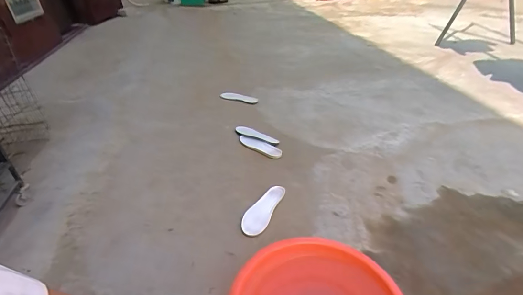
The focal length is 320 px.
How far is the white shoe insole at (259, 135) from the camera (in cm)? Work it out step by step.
Edge pixels: (235, 128), (279, 141)
Actual span ~ 20.5 cm
Span in the image = sqrt((279 - 235)**2 + (141 - 128)**2) = 46 px
Distance from the camera = focal length * actual span / span in the image = 320 * 20.5 / 46 = 142.6 cm
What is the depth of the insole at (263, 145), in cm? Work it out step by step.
Edge pixels: (239, 137), (281, 156)
Actual span ~ 19.7 cm
Span in the image = sqrt((281 - 239)**2 + (156 - 137)**2) = 46 px
Distance from the camera = focal length * actual span / span in the image = 320 * 19.7 / 46 = 137.0 cm
